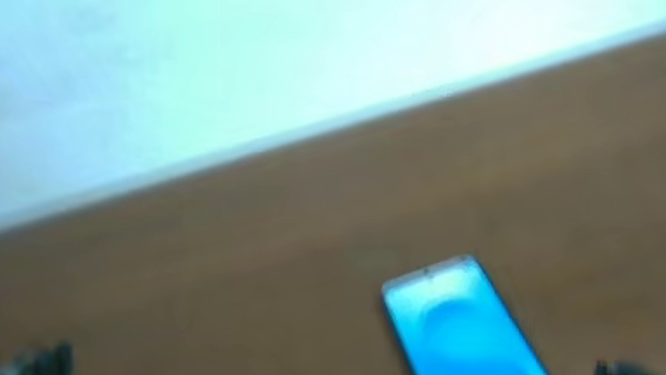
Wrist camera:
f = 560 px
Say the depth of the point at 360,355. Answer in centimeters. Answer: 38.6
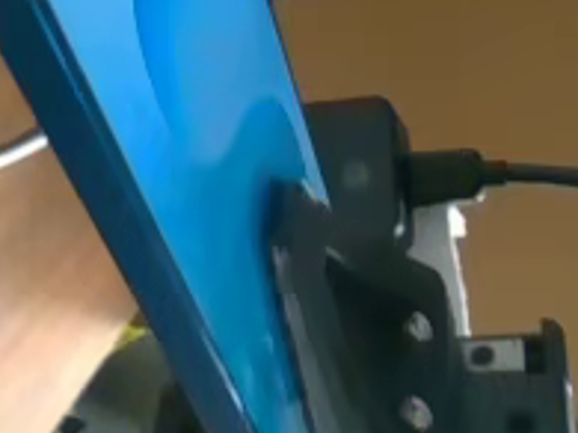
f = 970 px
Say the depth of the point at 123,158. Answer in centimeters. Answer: 10.8
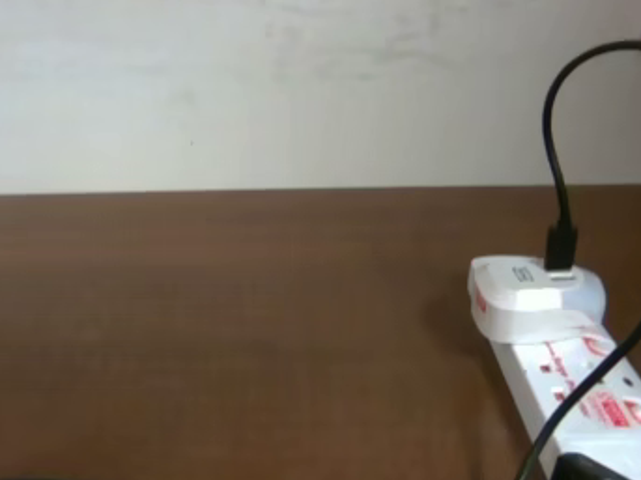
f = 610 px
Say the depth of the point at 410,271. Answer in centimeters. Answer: 48.8
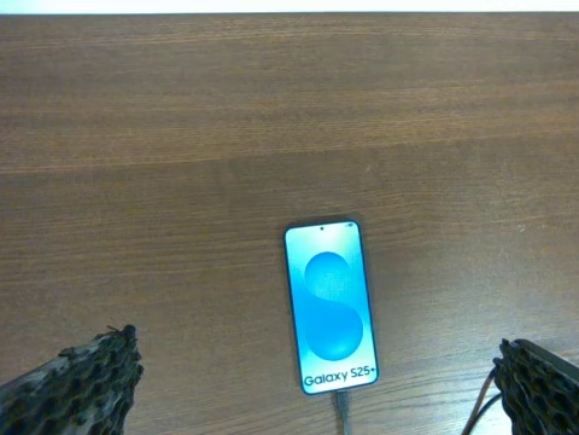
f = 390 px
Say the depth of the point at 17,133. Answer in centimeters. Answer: 37.3
